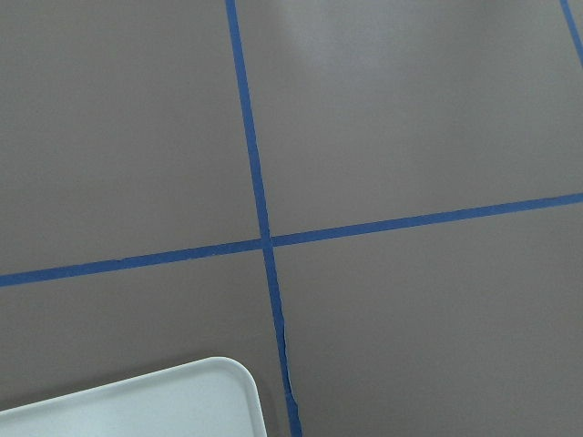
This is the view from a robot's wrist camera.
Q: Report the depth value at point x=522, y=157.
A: 17.7in
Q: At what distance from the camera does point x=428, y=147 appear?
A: 17.3in
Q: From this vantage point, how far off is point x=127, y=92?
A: 16.3in
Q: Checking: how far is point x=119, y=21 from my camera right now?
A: 16.9in
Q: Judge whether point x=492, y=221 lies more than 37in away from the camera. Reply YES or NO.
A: NO
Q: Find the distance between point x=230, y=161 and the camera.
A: 16.2in
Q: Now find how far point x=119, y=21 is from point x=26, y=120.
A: 5.3in
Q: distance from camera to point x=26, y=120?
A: 15.6in
